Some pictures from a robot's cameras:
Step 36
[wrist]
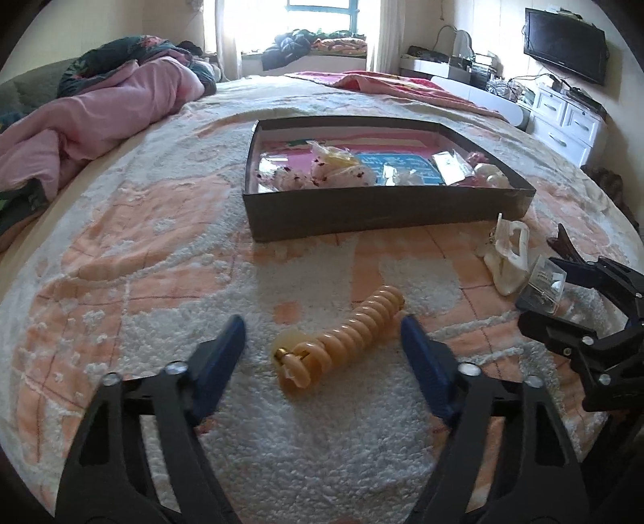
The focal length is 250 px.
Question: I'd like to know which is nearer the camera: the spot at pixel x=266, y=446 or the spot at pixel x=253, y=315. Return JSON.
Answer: {"result": "spot at pixel x=266, y=446"}

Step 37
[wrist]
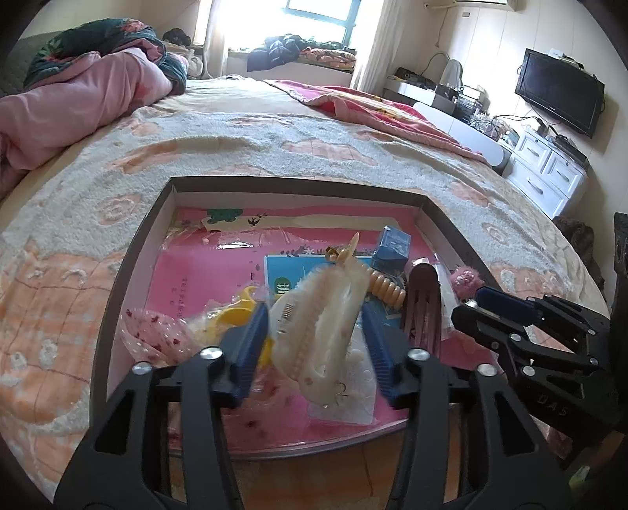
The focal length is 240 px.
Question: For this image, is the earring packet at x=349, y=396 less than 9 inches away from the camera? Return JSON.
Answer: {"result": true}

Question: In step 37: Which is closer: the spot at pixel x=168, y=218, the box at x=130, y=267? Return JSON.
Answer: {"result": "box at x=130, y=267"}

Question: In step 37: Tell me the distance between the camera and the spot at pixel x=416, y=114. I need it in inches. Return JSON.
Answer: {"result_in": 48}

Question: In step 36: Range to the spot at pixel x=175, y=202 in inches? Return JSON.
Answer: {"result_in": 9}

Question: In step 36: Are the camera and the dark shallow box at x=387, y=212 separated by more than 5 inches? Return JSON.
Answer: {"result": true}

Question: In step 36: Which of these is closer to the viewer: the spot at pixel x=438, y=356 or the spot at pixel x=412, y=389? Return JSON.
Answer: {"result": "spot at pixel x=438, y=356"}

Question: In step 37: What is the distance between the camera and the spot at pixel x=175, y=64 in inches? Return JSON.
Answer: {"result_in": 26}

